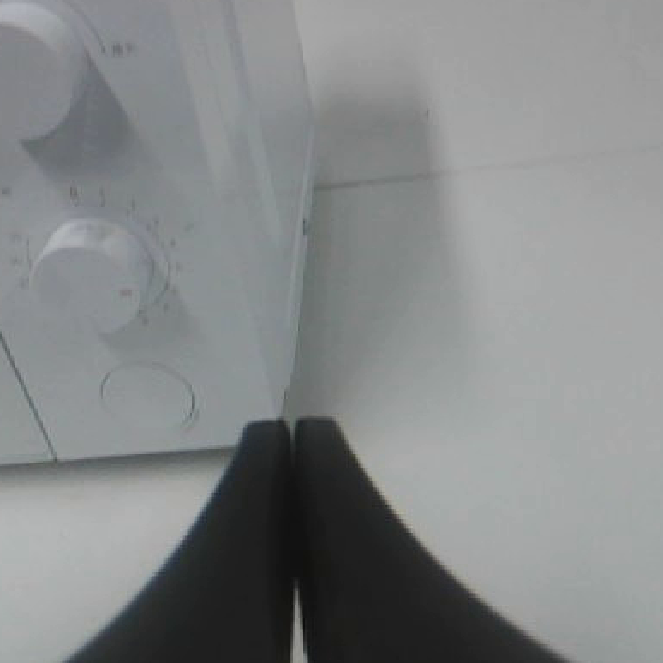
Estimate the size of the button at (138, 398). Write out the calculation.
Actual size ≈ 3.5 cm
Endpoints: (101, 398), (194, 398)
Size in pixels = 194 - 101 = 93 px
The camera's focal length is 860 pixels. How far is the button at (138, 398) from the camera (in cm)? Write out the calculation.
Depth = focal length · actual size / size in pixels = 860 · 3.5 / 93 = 32.4 cm
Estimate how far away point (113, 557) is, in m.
0.318
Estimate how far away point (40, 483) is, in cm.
35.9
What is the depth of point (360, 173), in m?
0.543
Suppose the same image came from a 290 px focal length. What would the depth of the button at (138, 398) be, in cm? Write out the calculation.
Depth = focal length · actual size / size in pixels = 290 · 3.5 / 93 = 10.9 cm
